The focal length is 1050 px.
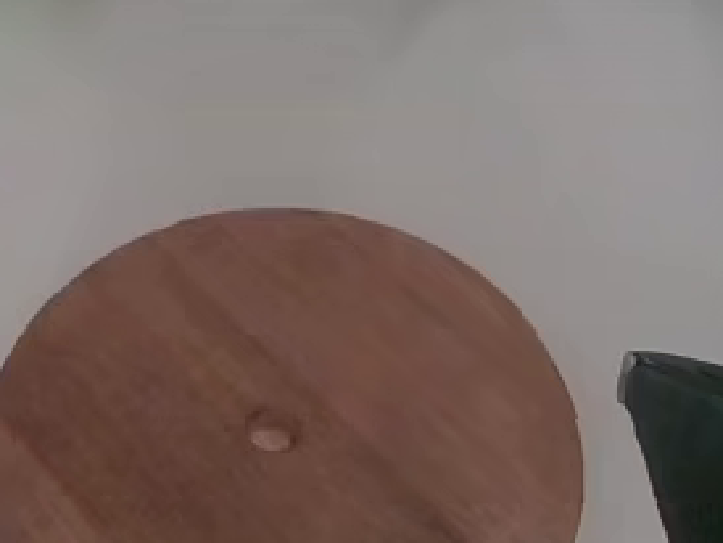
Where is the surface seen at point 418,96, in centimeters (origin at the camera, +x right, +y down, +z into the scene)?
(1.6, -5.2, 31.6)

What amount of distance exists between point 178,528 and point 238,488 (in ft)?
0.05

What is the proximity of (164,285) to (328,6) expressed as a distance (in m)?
0.13

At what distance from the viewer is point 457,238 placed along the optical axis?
27.7cm

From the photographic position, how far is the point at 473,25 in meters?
0.34

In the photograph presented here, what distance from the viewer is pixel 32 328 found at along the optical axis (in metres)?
0.24

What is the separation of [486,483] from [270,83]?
0.486 feet

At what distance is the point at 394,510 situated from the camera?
0.22 metres

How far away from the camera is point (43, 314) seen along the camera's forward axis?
24.2 centimetres

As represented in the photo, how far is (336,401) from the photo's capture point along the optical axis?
9.09 inches

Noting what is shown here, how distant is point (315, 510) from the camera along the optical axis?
216 millimetres

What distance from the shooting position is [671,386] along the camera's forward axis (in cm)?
9.8

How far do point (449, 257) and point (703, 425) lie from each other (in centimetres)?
16.7

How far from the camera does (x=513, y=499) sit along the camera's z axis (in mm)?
221

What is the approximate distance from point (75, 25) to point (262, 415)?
166 mm

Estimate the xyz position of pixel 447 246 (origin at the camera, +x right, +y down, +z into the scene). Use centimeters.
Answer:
(2.1, -0.6, 27.6)

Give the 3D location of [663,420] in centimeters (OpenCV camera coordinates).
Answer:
(2.7, 1.4, 10.0)
